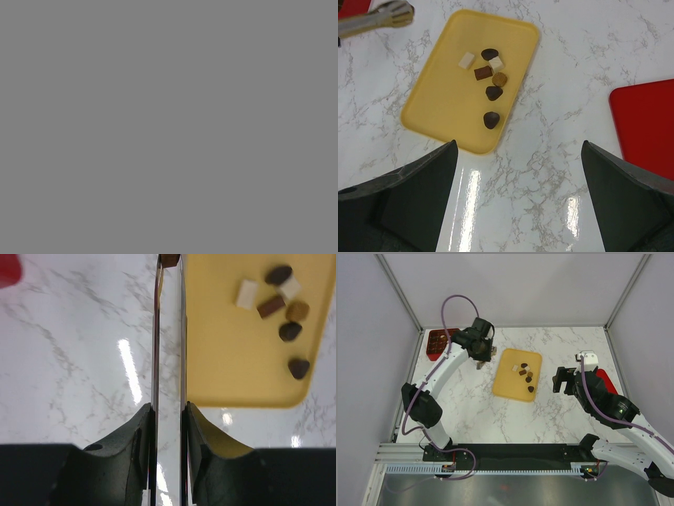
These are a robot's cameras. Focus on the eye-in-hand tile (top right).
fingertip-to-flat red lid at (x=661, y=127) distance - 36 cm
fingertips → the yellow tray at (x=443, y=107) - 36 cm
